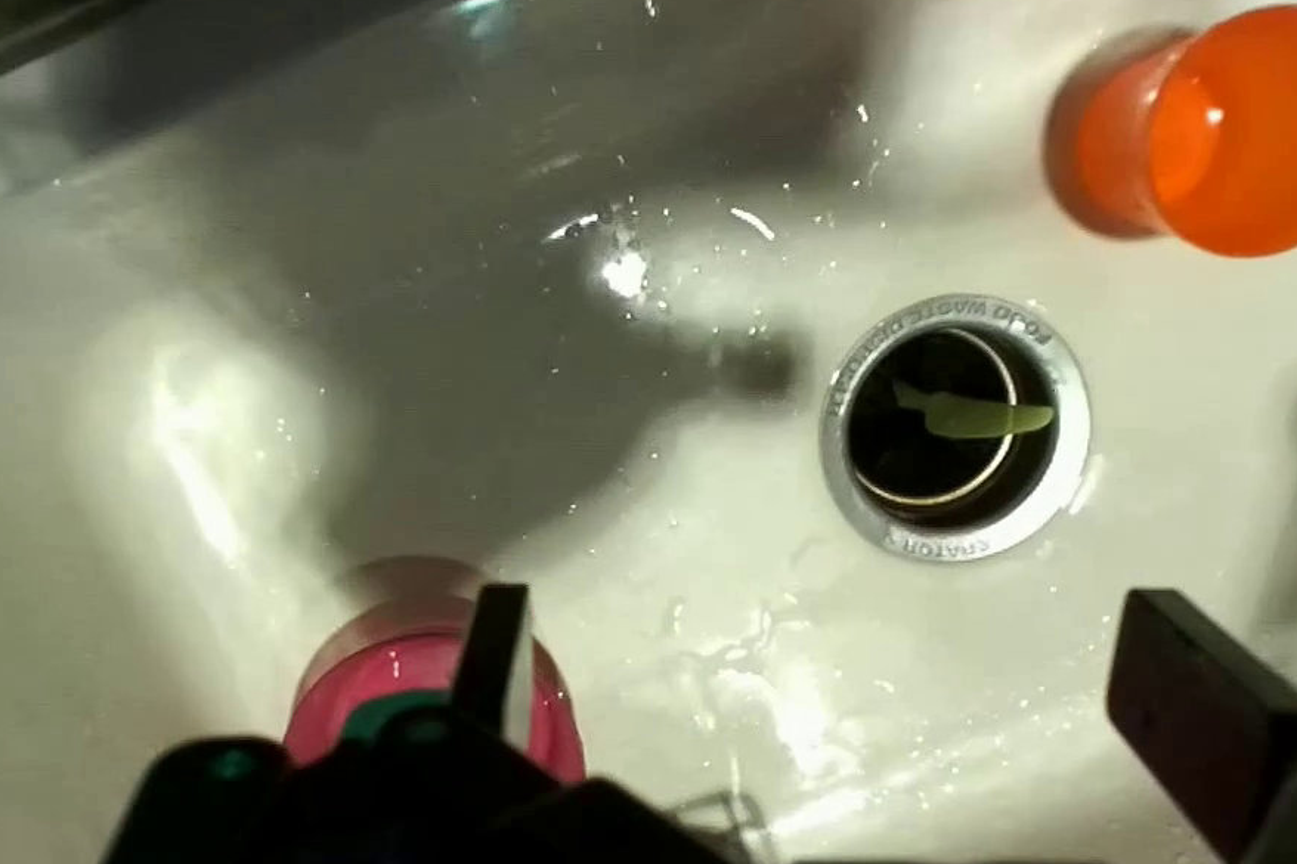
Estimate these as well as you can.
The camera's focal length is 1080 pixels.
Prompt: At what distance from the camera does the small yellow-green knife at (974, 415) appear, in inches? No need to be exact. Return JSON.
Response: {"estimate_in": 18}

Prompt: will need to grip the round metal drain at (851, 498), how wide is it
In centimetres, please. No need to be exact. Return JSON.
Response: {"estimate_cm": 11}

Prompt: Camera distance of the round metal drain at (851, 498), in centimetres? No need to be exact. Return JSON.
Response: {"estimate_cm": 46}

